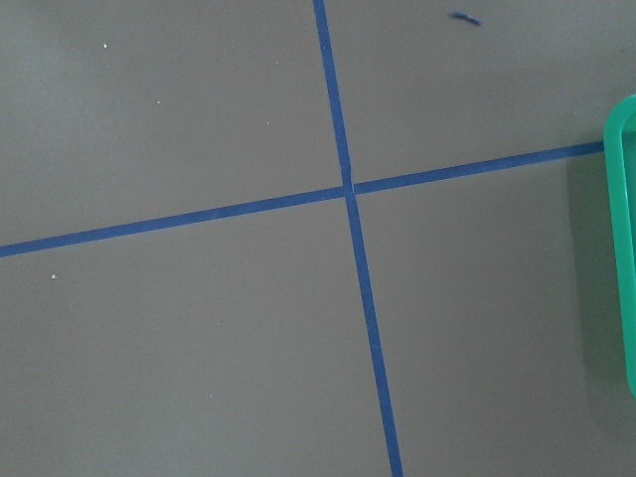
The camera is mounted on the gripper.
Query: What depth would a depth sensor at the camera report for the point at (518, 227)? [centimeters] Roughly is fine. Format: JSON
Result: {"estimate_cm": 40}
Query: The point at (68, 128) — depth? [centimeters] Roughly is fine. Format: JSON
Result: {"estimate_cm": 43}
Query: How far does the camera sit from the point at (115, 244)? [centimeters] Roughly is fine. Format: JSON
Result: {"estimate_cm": 42}
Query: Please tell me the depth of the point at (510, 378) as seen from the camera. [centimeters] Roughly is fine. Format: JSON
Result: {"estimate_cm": 40}
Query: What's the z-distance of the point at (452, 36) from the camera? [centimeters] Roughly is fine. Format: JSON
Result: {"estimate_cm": 41}
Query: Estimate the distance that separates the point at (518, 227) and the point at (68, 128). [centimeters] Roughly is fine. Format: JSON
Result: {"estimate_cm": 42}
